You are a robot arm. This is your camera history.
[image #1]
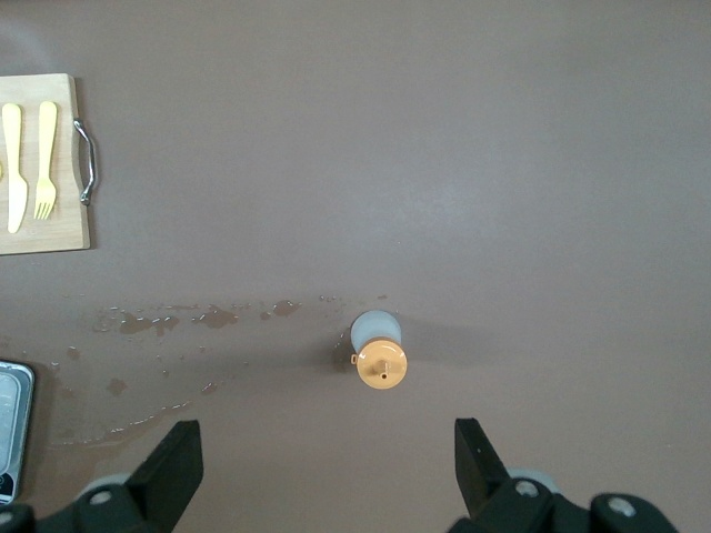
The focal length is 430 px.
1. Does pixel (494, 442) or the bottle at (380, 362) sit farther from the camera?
Pixel (494, 442)
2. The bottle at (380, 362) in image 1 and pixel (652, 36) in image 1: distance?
58.9 cm
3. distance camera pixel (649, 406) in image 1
61.7 cm
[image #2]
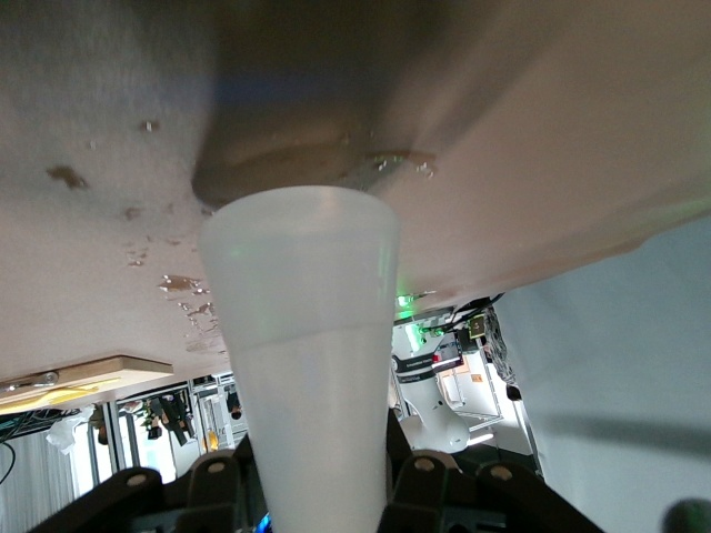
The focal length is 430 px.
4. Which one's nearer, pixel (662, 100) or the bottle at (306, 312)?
The bottle at (306, 312)
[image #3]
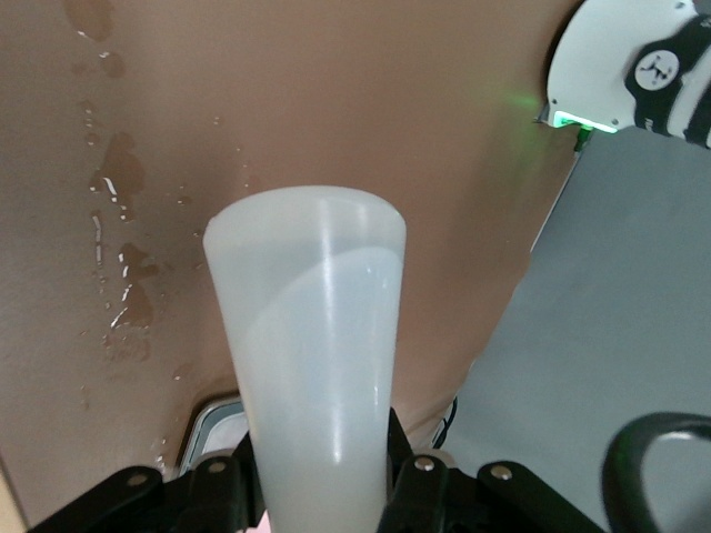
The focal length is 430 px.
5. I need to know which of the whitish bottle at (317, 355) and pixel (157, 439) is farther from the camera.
Pixel (157, 439)
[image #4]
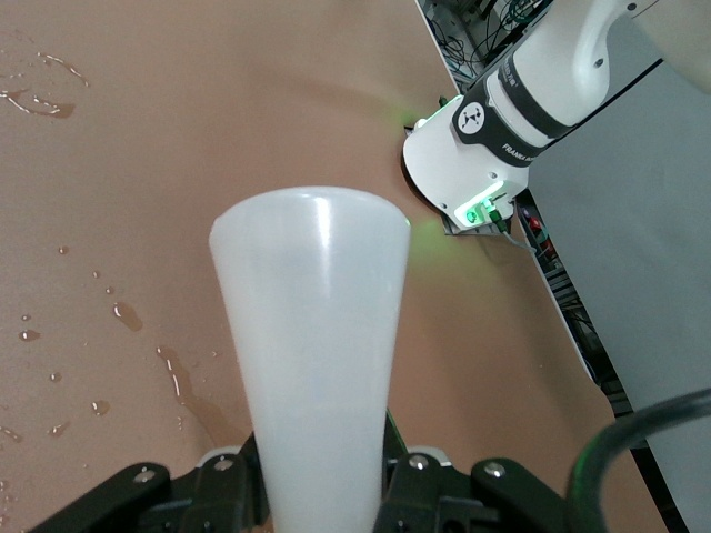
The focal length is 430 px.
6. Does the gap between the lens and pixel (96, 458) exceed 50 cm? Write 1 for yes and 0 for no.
0
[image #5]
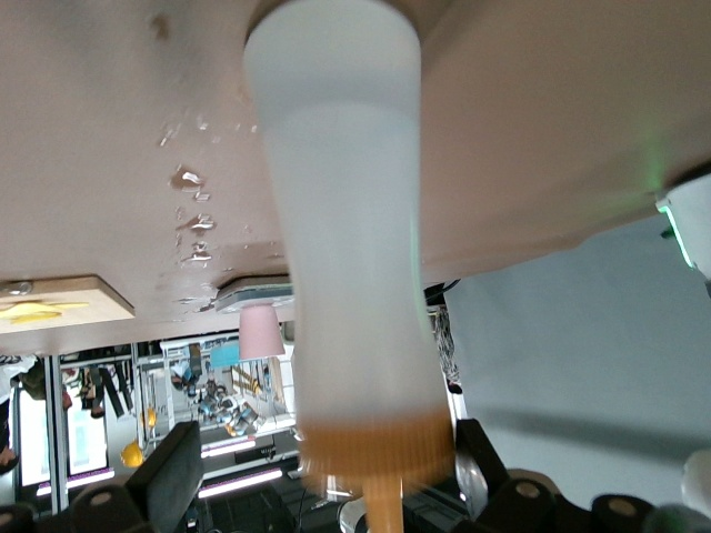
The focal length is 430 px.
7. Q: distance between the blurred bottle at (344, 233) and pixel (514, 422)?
204.1 cm
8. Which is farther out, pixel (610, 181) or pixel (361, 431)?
Pixel (610, 181)
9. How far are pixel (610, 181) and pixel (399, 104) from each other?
38.4 cm
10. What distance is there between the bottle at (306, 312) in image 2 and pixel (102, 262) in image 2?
10.9 cm
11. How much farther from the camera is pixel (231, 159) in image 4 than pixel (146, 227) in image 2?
28.7 cm
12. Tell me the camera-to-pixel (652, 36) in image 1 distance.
59.2 cm
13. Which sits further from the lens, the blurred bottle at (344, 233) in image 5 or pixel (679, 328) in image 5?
Pixel (679, 328) in image 5
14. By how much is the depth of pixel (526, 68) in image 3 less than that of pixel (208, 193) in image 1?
9.4 cm
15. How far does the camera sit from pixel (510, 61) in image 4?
48.3 cm
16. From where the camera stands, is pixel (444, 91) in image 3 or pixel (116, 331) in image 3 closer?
Pixel (116, 331) in image 3
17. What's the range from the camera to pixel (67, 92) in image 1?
57.9 cm
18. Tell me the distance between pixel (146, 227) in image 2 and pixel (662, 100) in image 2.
19.4 cm
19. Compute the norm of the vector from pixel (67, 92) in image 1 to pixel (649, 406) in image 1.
92.9 cm
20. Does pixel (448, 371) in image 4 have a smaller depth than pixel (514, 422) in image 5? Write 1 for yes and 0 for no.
1
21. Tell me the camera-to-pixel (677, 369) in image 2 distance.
136.1 cm
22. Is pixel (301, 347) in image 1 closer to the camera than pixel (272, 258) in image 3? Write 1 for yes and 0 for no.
0
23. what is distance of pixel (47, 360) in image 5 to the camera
158.0 cm
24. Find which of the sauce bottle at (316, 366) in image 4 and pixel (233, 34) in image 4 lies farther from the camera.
Pixel (233, 34) in image 4
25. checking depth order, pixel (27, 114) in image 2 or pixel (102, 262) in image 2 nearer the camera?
Pixel (27, 114) in image 2
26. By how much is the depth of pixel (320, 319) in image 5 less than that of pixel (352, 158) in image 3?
27.4 cm
